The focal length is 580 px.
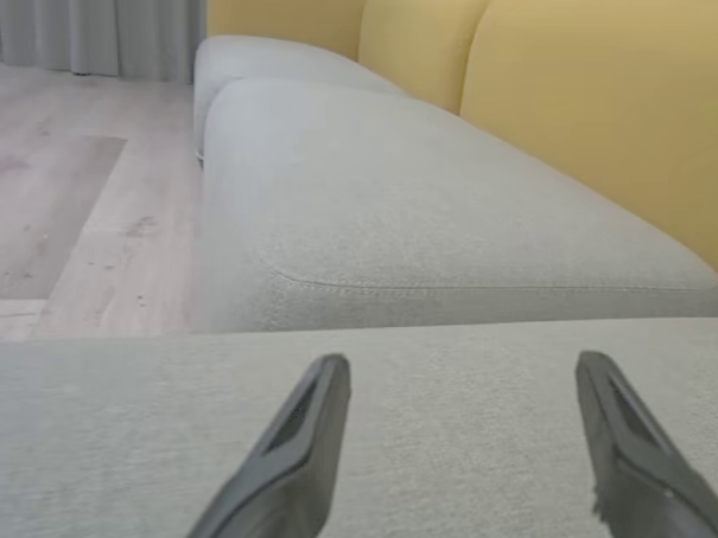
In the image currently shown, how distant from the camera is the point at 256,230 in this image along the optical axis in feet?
1.900

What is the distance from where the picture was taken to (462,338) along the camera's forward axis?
345 mm

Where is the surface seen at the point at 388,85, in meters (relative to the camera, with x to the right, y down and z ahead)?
(0.087, -0.508, 1.677)

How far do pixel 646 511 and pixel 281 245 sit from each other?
18.96 inches

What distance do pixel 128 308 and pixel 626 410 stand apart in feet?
3.609

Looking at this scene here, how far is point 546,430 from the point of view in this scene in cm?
24.3

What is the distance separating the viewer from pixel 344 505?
0.648 feet

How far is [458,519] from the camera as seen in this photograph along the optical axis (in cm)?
19.2

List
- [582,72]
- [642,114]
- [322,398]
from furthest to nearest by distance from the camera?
[582,72] > [642,114] > [322,398]

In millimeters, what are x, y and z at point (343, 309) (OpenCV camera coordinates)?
(-12, 34, 490)

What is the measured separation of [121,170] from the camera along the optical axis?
1835 millimetres

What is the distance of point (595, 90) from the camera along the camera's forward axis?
0.985 metres

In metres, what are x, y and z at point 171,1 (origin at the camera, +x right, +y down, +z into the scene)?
(-0.940, -1.364, 3.283)

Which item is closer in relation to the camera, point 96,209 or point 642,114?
point 642,114

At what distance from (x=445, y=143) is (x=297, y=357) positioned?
0.682 metres

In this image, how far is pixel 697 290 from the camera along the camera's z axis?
59.3 cm

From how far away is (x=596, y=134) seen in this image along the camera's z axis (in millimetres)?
972

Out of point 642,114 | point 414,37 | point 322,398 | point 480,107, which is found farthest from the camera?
point 414,37

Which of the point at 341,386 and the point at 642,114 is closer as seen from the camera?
the point at 341,386

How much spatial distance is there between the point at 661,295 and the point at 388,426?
451 mm

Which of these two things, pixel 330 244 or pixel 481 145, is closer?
pixel 330 244

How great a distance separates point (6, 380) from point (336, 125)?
0.731m

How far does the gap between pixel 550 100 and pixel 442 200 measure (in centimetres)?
61.9
